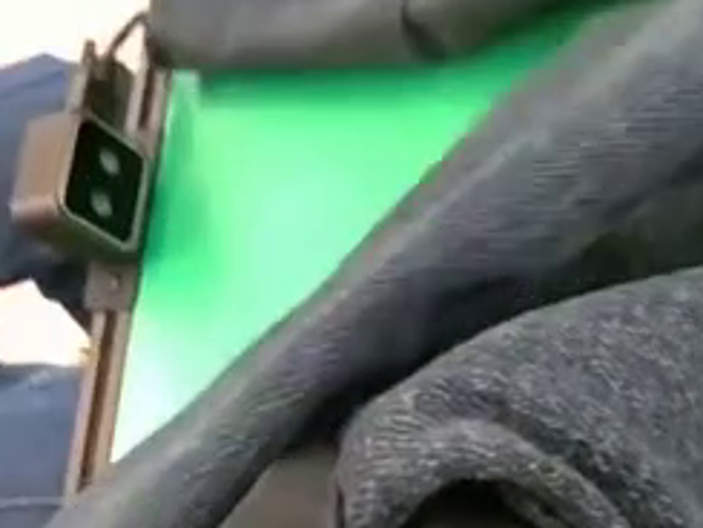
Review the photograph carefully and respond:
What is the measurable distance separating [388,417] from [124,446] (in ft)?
0.92

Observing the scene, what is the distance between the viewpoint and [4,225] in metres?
0.62

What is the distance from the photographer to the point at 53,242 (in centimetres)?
35.1

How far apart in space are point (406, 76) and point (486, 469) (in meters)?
0.29

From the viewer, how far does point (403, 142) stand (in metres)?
0.35

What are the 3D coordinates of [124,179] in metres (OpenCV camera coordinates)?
(-0.091, -0.034, 0.369)

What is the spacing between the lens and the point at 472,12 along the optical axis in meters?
0.33

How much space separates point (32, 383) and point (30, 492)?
0.304ft

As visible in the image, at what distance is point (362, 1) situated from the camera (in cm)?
34.2

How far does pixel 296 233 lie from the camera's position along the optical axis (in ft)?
1.17

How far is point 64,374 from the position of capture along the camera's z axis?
1.926 feet

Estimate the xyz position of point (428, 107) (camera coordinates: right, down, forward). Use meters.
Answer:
(0.027, -0.057, 0.352)

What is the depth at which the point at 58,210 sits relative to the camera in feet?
1.10

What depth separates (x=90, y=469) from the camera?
1.154 feet

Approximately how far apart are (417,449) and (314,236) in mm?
270

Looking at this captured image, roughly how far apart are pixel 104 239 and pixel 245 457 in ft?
0.87

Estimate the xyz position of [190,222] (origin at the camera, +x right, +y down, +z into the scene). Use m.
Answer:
(-0.066, -0.017, 0.379)
